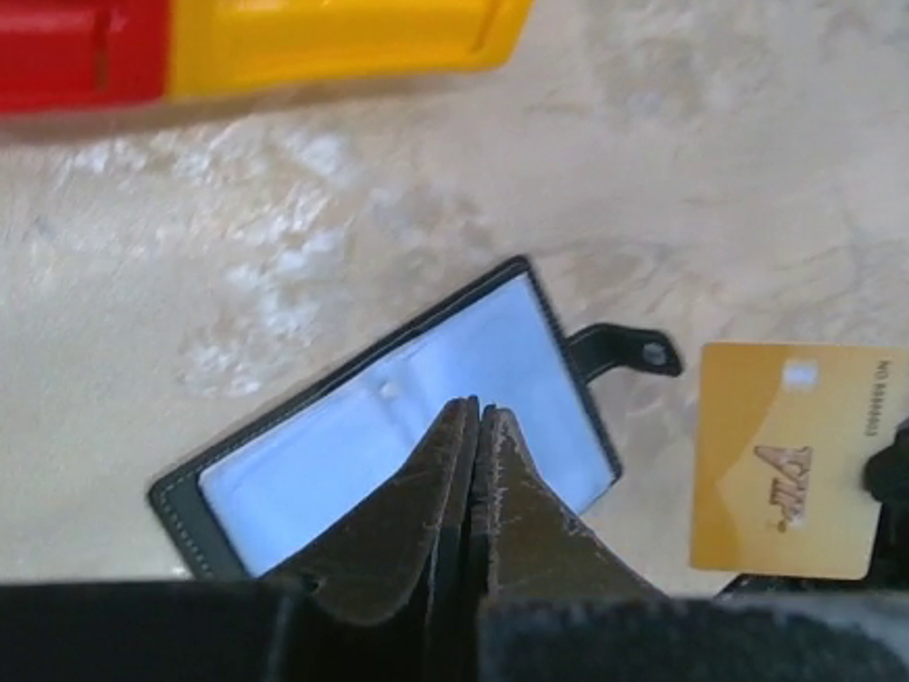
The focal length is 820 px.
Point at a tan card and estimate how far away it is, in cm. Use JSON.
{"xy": [791, 420], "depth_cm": 22.7}
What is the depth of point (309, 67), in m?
0.236
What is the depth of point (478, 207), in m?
0.311
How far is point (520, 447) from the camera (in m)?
0.119
